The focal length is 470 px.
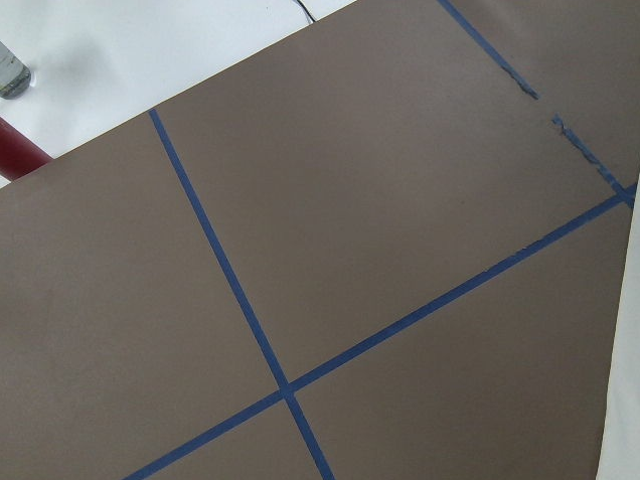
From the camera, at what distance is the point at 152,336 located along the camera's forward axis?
50.0 cm

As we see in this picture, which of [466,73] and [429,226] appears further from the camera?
[466,73]

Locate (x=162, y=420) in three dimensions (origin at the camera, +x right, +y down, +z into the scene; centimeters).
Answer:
(-15.7, 18.0, 46.6)

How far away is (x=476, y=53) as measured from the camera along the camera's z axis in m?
0.573

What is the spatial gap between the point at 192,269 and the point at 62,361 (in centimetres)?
16.9

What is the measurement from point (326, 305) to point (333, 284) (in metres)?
0.024

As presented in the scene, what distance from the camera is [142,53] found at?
2.592 ft

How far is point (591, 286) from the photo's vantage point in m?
0.455

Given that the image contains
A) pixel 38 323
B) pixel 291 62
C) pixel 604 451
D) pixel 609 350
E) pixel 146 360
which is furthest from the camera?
pixel 291 62

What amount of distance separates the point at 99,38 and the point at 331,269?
637 mm

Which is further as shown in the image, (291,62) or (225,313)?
(291,62)

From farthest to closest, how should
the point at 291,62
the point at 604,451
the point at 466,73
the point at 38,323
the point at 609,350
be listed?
1. the point at 291,62
2. the point at 466,73
3. the point at 38,323
4. the point at 609,350
5. the point at 604,451

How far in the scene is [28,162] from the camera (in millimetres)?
642

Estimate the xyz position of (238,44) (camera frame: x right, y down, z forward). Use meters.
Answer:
(-0.133, -0.320, 0.770)

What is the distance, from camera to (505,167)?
1.684 ft

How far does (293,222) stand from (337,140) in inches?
4.55

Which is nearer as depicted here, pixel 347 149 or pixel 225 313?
pixel 225 313

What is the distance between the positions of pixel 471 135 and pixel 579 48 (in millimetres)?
175

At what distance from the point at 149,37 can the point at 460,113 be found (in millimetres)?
558

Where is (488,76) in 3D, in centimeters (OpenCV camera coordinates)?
(20.1, -19.5, 55.9)

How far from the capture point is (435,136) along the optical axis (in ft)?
1.770

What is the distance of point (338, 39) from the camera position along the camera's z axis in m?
0.611

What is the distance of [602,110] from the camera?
522 millimetres
